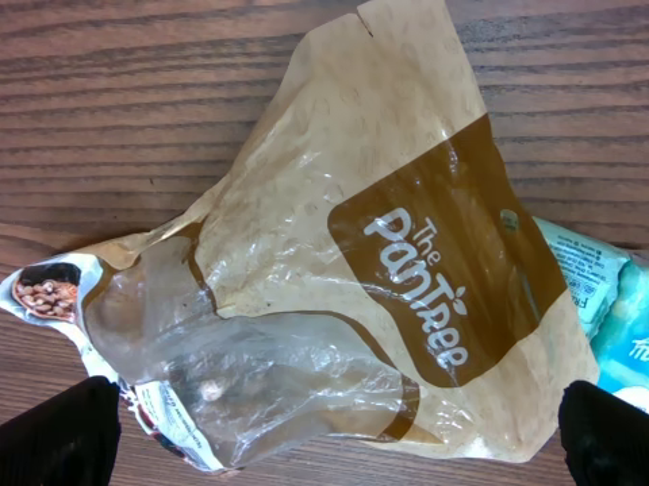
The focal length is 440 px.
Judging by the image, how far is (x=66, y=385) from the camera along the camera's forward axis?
0.777 feet

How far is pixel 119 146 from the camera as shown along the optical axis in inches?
7.45

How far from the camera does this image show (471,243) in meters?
0.124

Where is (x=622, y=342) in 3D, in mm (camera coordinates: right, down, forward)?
(113, 38, 159)

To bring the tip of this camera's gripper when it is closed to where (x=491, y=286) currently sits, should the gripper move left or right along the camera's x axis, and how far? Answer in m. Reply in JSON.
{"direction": "right", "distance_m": 0.044}

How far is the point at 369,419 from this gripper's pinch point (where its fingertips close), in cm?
6.9

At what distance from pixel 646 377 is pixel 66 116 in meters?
0.258

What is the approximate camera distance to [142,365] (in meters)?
0.172

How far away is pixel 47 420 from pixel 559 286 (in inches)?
5.31

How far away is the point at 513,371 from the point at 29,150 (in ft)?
0.694

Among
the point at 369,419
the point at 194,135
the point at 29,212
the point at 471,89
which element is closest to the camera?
the point at 471,89

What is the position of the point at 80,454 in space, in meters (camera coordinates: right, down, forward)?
(-0.046, 0.040, 0.085)

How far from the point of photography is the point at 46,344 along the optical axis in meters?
0.230

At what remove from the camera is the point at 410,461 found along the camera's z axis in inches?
8.90

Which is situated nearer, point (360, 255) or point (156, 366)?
point (360, 255)

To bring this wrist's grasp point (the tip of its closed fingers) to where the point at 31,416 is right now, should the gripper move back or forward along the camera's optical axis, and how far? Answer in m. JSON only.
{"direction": "back", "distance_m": 0.019}

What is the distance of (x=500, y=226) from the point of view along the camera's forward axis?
127 millimetres

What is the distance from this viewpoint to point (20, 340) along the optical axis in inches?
9.08

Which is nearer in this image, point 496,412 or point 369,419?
point 496,412

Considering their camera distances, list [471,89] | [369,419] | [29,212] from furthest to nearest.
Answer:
[29,212]
[369,419]
[471,89]

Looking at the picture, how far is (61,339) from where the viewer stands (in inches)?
8.94

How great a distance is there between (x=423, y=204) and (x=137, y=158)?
13.0cm

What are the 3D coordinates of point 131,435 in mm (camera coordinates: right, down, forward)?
(-104, 104, 243)

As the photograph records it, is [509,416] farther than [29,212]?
No

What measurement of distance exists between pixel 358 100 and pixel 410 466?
194 mm

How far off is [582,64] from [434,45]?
0.240ft

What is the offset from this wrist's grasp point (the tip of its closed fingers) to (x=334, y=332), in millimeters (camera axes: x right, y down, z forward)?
(-2, -5, 48)
